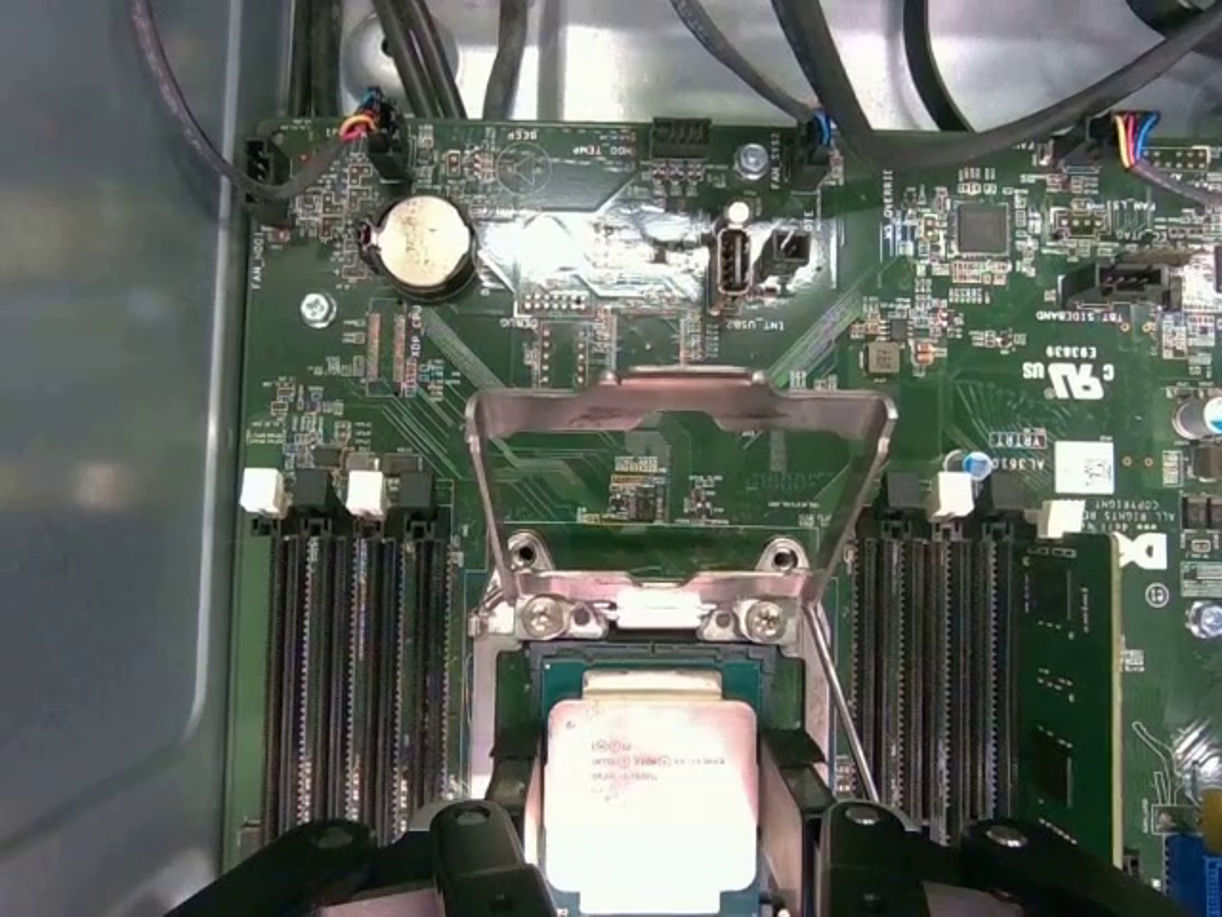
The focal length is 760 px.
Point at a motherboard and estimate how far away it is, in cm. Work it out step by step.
Pixel: (1020, 600)
Edge pixels: (724, 788), (743, 127)
Size in the image = √((743 − 724)² + (788 − 127)²) = 661 px
True size ≈ 14.3 cm
Depth = focal length × true size / size in the image = 760 × 14.3 / 661 = 16.4 cm
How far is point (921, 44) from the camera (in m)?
0.173
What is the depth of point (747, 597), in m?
0.158
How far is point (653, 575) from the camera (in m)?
0.164
